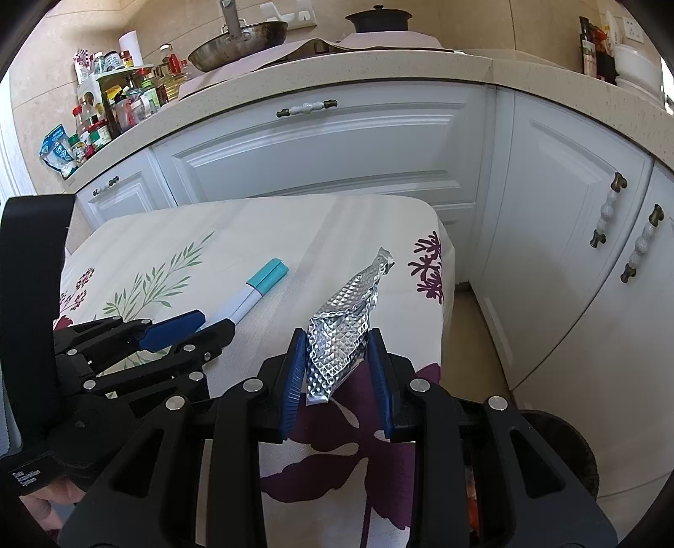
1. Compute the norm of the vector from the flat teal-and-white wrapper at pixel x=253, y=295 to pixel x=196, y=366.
About 77 millimetres.
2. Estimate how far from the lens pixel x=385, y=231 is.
About 227 millimetres.
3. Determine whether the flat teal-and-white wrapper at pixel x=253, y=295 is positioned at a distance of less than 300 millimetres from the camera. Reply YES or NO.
YES.
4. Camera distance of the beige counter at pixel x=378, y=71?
About 374 millimetres.
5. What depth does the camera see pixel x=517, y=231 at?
About 474 millimetres.
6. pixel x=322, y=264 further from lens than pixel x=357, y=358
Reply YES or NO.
YES.
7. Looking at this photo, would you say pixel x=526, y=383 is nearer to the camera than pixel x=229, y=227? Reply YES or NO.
NO.
